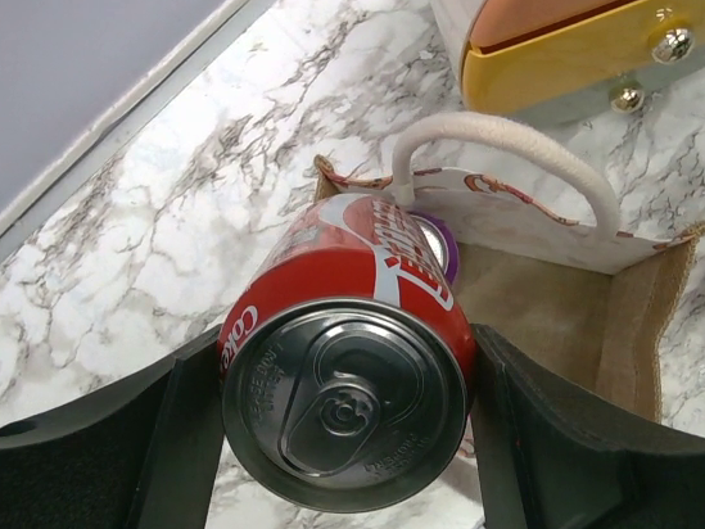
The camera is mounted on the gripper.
Looking through the camera, point x=419, y=138 is about 20.3 centimetres away.
The distance between the lens and point x=52, y=480 is 6.3 centimetres.
In this image, the depth of point x=522, y=405 is roughly 8.7 centimetres.
In camera coordinates, point x=545, y=479 has a depth of 7.3 centimetres.
The estimated distance from point x=545, y=479 to point x=566, y=1 is 23.4 centimetres.
The estimated distance from point x=419, y=138 to point x=522, y=405 is 13.9 centimetres.
Measured from the camera, point x=19, y=141 is 48.6 centimetres away.
